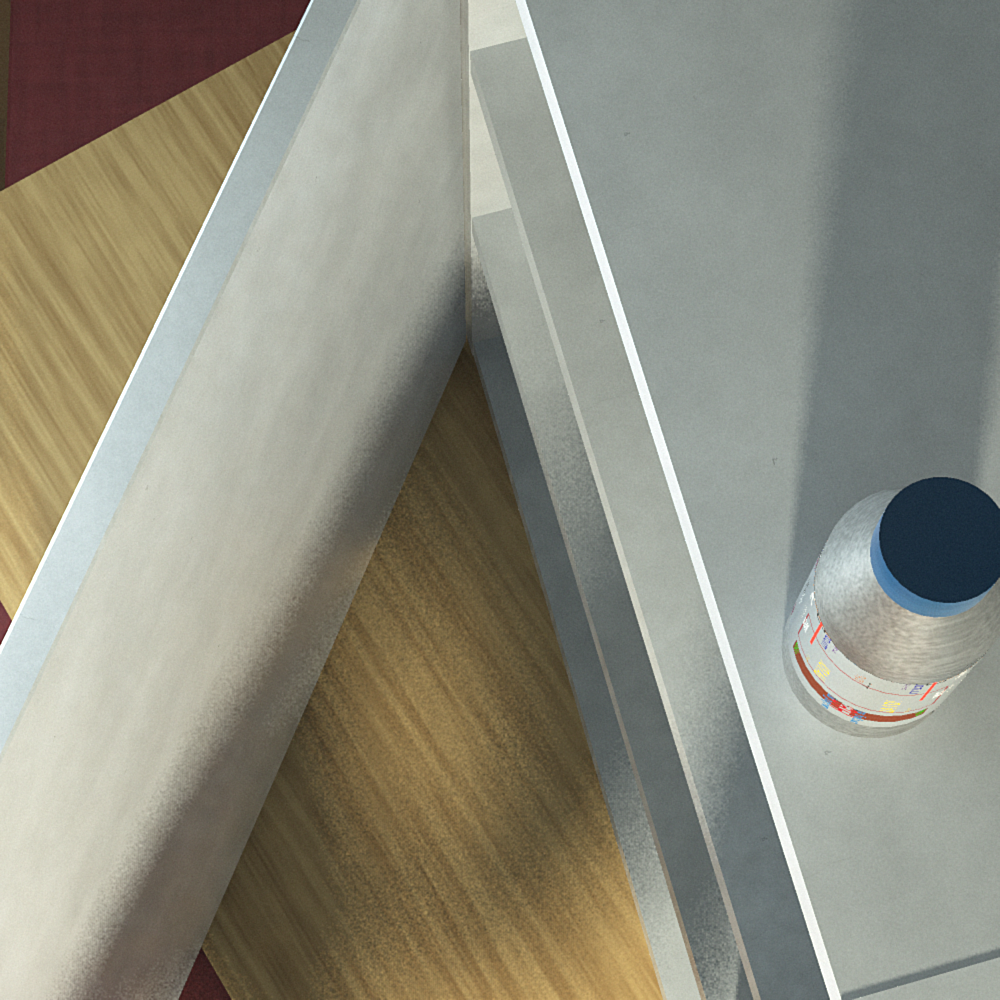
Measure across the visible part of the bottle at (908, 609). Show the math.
Real span ≈ 4.6 cm
Edges: (815, 563), (988, 649)
Span in the image = √((988 − 815)² + (649 − 563)²) = 193 px
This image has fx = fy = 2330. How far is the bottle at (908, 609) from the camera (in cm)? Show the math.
Distance from the camera = focal length × real span ÷ span in the image = 2330 × 4.6 ÷ 193 = 55.5 cm
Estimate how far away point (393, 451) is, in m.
1.067
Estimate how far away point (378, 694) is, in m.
1.104
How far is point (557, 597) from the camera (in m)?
1.101
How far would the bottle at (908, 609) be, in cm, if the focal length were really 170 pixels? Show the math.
Distance from the camera = focal length × real span ÷ span in the image = 170 × 4.6 ÷ 193 = 4.1 cm
